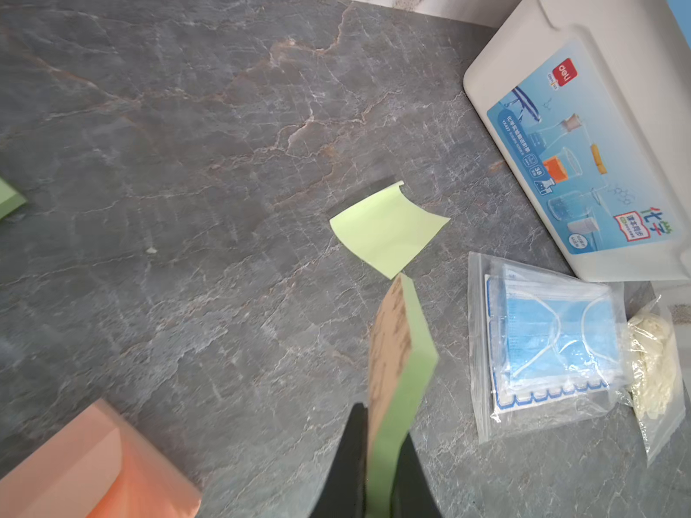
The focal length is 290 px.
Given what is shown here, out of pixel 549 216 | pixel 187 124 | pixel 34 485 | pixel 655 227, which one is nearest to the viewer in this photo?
pixel 34 485

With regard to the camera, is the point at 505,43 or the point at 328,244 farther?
the point at 505,43

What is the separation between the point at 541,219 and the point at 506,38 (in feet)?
0.592

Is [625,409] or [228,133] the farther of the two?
[625,409]

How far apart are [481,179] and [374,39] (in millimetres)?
167

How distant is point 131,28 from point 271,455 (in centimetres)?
27.4

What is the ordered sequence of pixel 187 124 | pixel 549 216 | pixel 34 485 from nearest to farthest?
pixel 34 485
pixel 187 124
pixel 549 216

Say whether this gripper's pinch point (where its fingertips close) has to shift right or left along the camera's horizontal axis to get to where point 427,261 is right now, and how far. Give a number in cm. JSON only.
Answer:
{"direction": "right", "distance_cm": 6.5}

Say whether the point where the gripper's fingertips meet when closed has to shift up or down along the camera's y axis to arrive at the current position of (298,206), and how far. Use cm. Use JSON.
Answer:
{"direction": "up", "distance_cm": 8.7}

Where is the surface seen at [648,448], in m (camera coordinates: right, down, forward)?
(0.367, 0.216, 0.315)

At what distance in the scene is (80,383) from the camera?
167 millimetres

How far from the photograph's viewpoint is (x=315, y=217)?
225 millimetres

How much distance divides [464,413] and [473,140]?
254 mm

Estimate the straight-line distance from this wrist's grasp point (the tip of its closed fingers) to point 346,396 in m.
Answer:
0.123

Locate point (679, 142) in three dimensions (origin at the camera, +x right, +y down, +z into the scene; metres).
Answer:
(0.252, -0.082, 0.191)

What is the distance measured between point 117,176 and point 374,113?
0.193 m

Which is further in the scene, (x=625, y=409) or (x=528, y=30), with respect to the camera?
(x=625, y=409)

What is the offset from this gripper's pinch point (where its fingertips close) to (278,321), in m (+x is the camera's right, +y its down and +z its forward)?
(-0.054, -0.010, 0.108)

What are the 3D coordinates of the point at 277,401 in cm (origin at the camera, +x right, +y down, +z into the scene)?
(-4.3, 8.7, 19.5)

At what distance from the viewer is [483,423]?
0.795ft

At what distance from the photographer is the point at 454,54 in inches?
12.21

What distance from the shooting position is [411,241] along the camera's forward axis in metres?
0.250

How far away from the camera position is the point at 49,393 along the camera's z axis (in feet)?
0.533

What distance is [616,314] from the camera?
311 millimetres

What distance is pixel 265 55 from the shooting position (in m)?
0.233

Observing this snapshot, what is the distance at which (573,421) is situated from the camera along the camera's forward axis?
281 mm

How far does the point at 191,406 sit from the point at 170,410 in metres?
0.011
